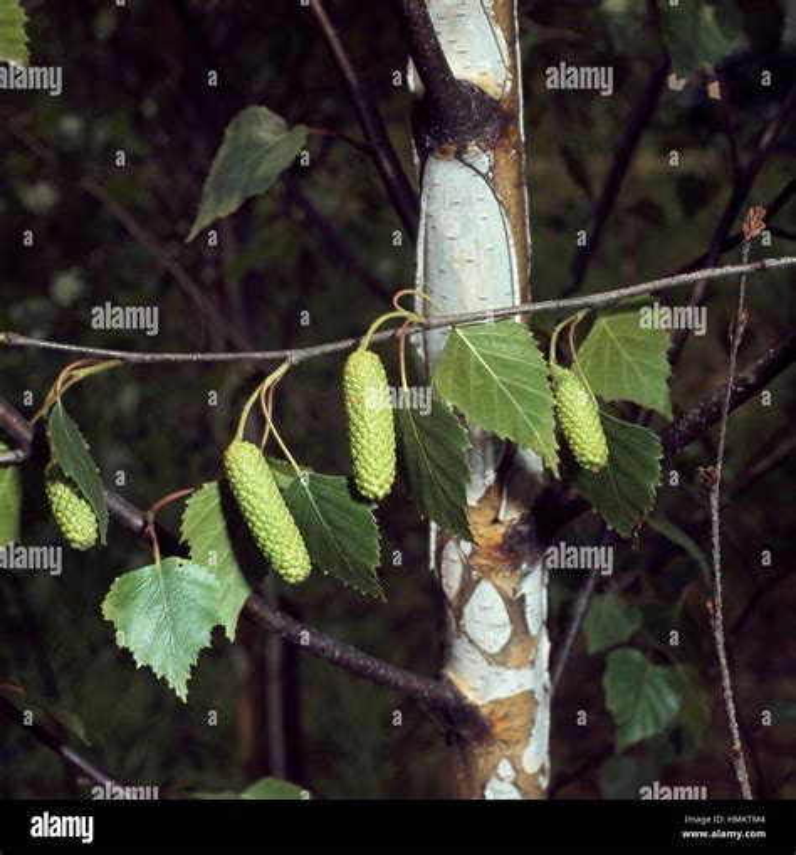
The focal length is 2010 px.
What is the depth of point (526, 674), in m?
0.469
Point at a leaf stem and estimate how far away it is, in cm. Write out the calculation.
Location: (257, 395)
Edges: (235, 439), (286, 360)
Span in the image = sqrt((286 - 235)^2 + (439 - 360)^2) = 94 px
Physical span: about 1.8 cm
Depth = focal length * physical span / span in the image = 2010 * 1.8 / 94 = 38.5 cm
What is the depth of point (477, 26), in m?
0.425
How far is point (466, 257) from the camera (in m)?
0.432
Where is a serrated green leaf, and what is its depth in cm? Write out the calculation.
Location: (215, 551)
Edges: (199, 489), (234, 639)
Span in the image = sqrt((234 - 199)^2 + (639 - 489)^2) = 154 px
Physical span: about 3.1 cm
Depth = focal length * physical span / span in the image = 2010 * 3.1 / 154 = 40.5 cm
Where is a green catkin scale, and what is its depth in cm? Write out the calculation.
Location: (370, 424)
Edges: (361, 348), (377, 501)
Span in the image = sqrt((377 - 361)^2 + (501 - 348)^2) = 154 px
Physical span: about 3.0 cm
Depth = focal length * physical span / span in the image = 2010 * 3.0 / 154 = 39.2 cm
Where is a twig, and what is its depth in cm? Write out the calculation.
Location: (714, 516)
Edges: (744, 793), (754, 209)
Span in the image = sqrt((754 - 744)^2 + (793 - 209)^2) = 584 px
Physical span: about 11.0 cm
Depth = focal length * physical span / span in the image = 2010 * 11.0 / 584 = 37.9 cm
